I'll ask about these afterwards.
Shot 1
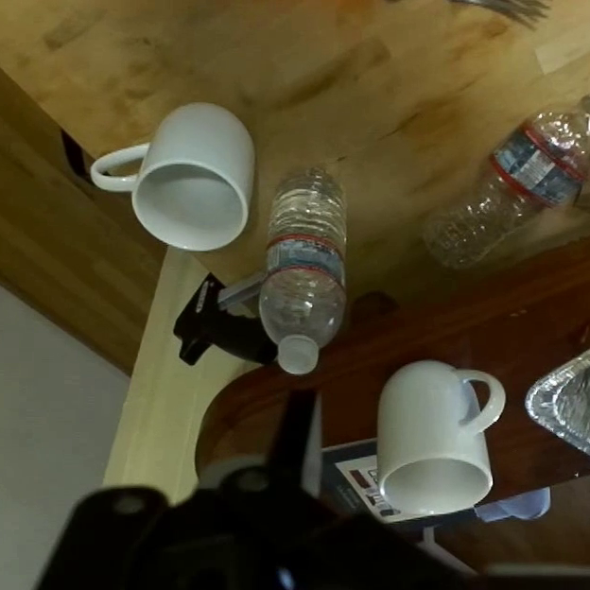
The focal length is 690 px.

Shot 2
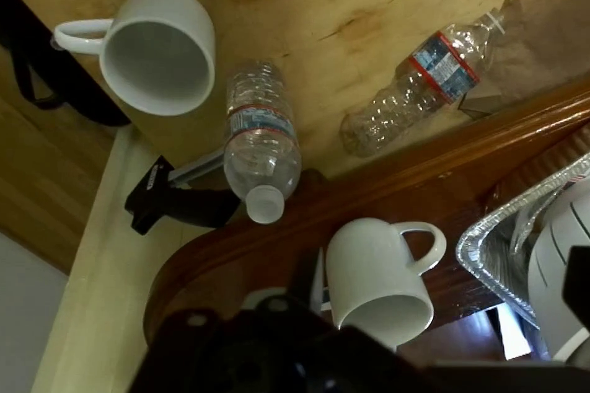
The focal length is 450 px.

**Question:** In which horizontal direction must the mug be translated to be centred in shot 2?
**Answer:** Right.

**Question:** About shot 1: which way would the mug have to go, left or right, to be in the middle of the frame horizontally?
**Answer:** Right.

